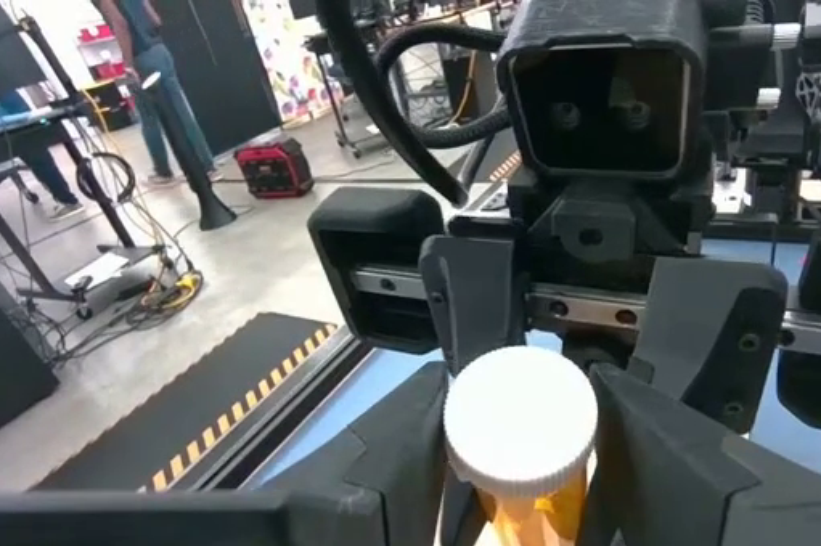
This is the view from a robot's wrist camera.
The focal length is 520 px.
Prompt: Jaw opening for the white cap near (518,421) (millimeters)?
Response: Approximately 25mm.

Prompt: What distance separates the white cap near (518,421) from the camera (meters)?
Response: Approximately 0.085m.

